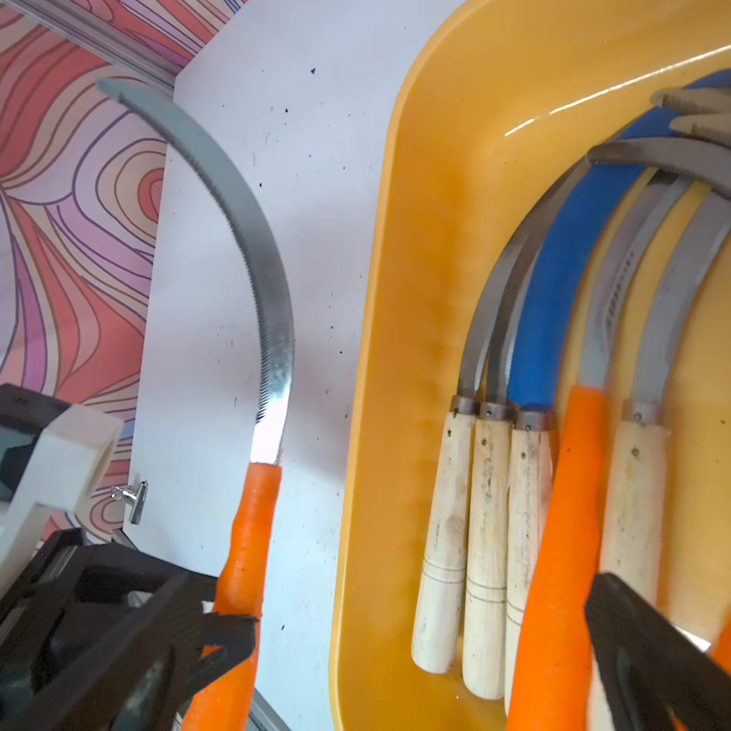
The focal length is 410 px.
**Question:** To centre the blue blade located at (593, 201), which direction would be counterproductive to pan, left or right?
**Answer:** left

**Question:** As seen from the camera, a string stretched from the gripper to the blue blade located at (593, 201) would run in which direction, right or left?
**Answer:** right

